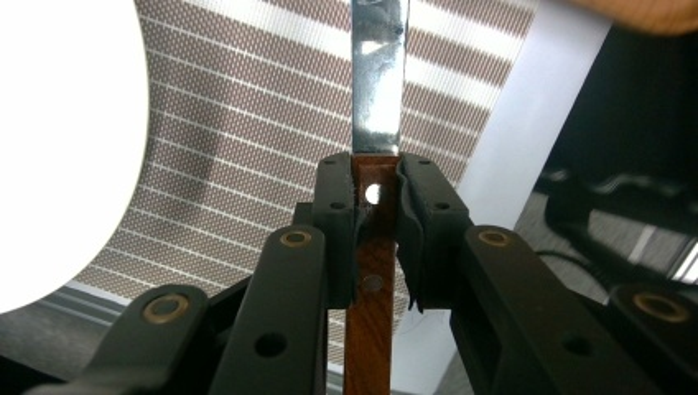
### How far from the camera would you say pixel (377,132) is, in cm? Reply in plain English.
The camera is separated from pixel (377,132) by 9.4 cm.

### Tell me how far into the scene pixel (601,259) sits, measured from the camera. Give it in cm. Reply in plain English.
Pixel (601,259) lies at roughly 18.8 cm from the camera.

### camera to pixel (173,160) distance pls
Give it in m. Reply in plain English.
In this image, the depth of pixel (173,160) is roughly 0.171 m.

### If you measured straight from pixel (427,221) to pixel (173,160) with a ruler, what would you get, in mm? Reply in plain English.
In the real scene, pixel (427,221) and pixel (173,160) are separated by 140 mm, point to point.

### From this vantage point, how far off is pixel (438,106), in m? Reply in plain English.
In camera coordinates, pixel (438,106) has a depth of 0.165 m.

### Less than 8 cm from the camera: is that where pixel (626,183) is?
No.

